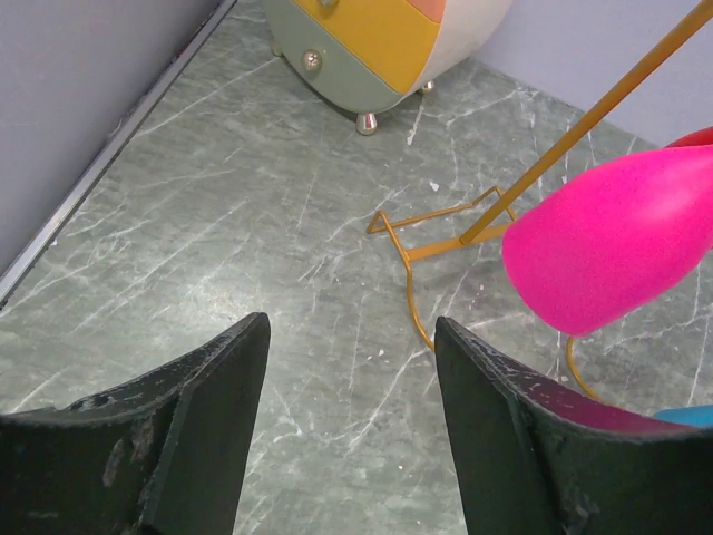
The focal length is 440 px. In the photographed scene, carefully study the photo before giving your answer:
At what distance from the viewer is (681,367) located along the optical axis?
509 millimetres

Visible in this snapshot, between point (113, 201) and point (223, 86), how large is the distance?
0.627 ft

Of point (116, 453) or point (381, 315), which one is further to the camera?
point (381, 315)

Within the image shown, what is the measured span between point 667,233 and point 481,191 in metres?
0.353

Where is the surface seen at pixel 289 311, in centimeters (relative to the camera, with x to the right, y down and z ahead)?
(-6.2, 3.8, 40.8)

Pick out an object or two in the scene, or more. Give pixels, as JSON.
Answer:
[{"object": "pink glass", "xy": [613, 239]}]

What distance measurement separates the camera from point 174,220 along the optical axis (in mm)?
416

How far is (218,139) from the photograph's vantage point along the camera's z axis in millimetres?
468

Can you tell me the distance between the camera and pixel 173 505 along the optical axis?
0.256 feet

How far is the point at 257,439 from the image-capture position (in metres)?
0.354

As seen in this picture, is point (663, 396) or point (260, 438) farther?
point (663, 396)

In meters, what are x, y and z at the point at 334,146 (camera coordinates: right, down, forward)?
(-0.024, -0.144, 0.508)

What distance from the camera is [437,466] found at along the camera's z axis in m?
0.384

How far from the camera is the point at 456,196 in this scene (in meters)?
0.527

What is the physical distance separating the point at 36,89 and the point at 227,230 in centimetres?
18.7

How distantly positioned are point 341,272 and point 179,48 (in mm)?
355

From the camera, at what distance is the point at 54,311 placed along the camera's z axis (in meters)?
0.353

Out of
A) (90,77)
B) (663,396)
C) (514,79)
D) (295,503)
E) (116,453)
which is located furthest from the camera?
(514,79)
